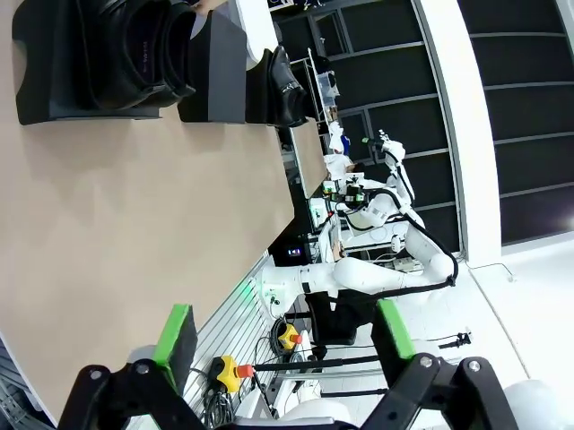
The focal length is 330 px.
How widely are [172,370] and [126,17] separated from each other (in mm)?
316

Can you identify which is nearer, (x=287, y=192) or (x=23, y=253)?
(x=23, y=253)

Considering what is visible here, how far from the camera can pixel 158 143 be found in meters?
0.544

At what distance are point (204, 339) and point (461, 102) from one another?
13.688ft

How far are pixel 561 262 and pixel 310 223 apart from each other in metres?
3.371

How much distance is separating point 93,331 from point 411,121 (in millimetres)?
4532

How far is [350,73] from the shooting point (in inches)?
167.76

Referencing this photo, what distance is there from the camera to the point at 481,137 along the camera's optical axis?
11.839ft

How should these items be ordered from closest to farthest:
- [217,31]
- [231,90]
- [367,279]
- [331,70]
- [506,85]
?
[217,31]
[231,90]
[367,279]
[506,85]
[331,70]

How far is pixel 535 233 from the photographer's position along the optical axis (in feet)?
11.738

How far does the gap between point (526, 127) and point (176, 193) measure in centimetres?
449.0

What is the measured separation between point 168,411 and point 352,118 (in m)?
4.697

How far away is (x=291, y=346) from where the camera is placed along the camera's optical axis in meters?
1.257

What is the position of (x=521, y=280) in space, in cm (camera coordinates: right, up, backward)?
(271.6, -70.5, -302.5)

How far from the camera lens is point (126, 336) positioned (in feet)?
1.298

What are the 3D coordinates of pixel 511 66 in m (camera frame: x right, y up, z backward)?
(2.944, 2.005, -3.186)

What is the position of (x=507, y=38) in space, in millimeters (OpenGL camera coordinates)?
(2907, 2386, -3090)

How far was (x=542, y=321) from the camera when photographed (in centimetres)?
227.5

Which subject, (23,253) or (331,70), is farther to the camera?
(331,70)

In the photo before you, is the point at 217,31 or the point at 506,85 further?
the point at 506,85

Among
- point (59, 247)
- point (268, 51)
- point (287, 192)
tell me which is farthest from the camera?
point (287, 192)

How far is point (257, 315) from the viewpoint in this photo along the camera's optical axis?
1155mm

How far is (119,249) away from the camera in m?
0.419
